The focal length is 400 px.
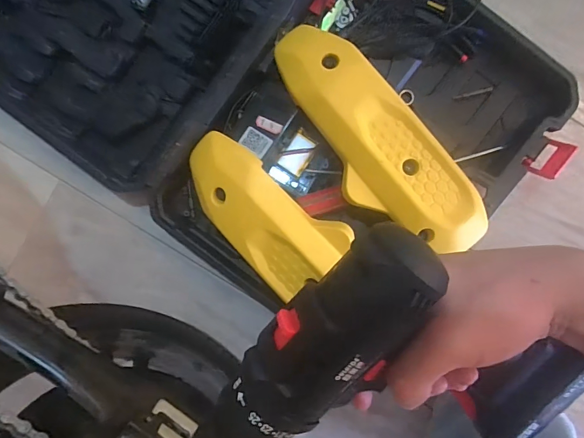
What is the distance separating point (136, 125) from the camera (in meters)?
0.50

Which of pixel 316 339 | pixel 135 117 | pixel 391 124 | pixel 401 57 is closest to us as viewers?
pixel 316 339

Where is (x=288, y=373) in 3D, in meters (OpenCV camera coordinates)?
(-0.001, 0.073, 0.188)

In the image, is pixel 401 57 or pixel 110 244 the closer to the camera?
pixel 401 57

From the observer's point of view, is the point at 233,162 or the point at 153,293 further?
the point at 153,293

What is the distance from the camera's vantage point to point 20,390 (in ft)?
1.12

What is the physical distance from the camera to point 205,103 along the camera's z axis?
458 mm

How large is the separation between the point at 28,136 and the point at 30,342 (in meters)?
0.33

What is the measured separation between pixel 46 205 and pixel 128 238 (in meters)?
0.11

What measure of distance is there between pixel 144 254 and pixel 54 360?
24.3cm

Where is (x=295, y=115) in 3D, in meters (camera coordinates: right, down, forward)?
(0.005, -0.115, 0.441)

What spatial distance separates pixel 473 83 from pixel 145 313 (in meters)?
0.46

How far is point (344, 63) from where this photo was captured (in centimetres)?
40.5

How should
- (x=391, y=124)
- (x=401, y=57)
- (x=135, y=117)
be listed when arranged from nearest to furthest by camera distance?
(x=391, y=124), (x=401, y=57), (x=135, y=117)

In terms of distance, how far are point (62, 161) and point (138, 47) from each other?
16.9 cm

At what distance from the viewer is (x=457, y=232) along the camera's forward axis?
0.39 metres

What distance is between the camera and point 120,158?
508 mm

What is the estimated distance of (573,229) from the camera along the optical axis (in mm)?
480

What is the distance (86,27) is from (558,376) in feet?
1.92

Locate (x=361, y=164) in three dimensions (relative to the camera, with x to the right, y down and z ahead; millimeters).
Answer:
(72, -57, 408)

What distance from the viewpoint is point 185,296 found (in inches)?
20.64

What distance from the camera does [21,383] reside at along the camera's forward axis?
0.35 m

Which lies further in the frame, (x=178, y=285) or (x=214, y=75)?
(x=178, y=285)
